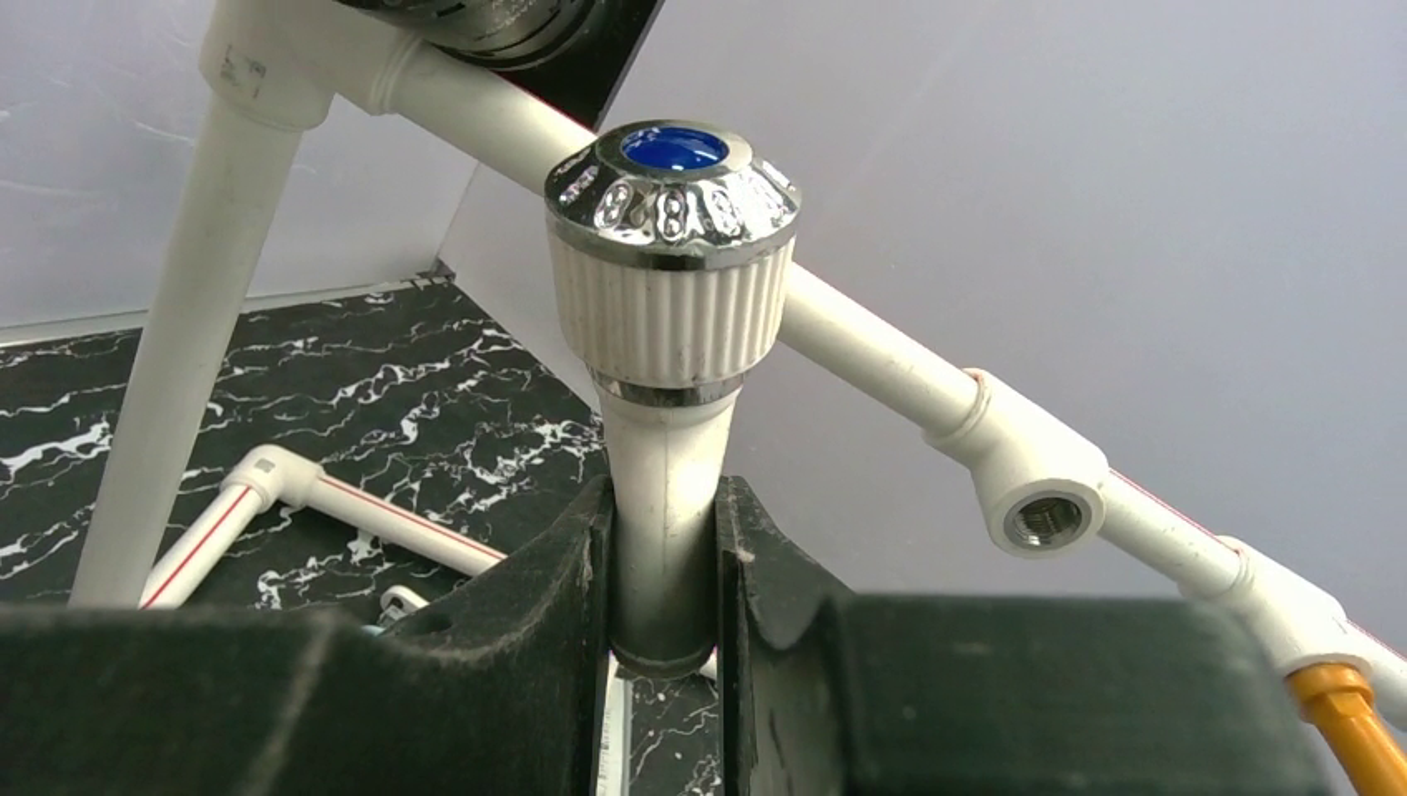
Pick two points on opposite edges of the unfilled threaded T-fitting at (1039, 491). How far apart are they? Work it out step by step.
Real span ≈ 5.7 cm
Edge pixels: (954, 430), (1097, 532)
Span in pixels = √((1097 − 954)² + (532 − 430)²) = 176 px
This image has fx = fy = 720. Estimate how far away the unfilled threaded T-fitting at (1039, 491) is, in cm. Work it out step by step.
Depth = focal length × real span ÷ span in pixels = 720 × 5.7 ÷ 176 = 23.3 cm
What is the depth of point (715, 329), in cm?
10.0
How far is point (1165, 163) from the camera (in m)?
0.59
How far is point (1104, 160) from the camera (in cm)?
60.4
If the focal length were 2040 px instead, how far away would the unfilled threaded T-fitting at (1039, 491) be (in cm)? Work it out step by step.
Depth = focal length × real span ÷ span in pixels = 2040 × 5.7 ÷ 176 = 66.1 cm
